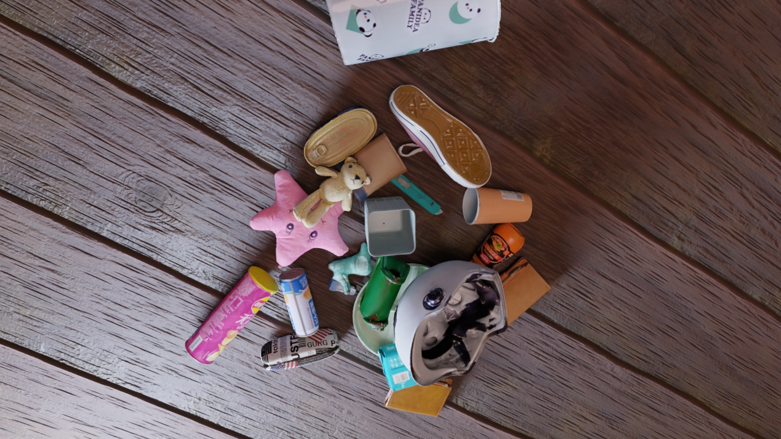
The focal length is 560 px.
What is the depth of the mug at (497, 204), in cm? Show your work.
Edges: (461, 206), (532, 206)
Physical size ≈ 14.2 cm
Size in pixels = 532 - 461 = 71 px
Distance = focal length · physical size / size in pixels = 560 · 14.2 / 71 = 112.0 cm
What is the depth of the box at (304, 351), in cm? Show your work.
Edges: (260, 357), (338, 342)
Physical size ≈ 16.5 cm
Size in pixels = √((338 - 260)² + (357 - 342)²) = 79 px
Distance = focal length · physical size / size in pixels = 560 · 16.5 / 79 = 117.0 cm
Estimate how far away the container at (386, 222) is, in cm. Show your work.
Edges: (390, 196), (390, 256)
Physical size ≈ 11.5 cm
Size in pixels = 256 - 196 = 60 px
Distance = focal length · physical size / size in pixels = 560 · 11.5 / 60 = 107.3 cm
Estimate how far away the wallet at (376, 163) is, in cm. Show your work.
Edges: (354, 194), (403, 162)
Physical size ≈ 11.3 cm
Size in pixels = √((403 - 354)² + (194 - 162)²) = 59 px
Distance = focal length · physical size / size in pixels = 560 · 11.3 / 59 = 107.3 cm
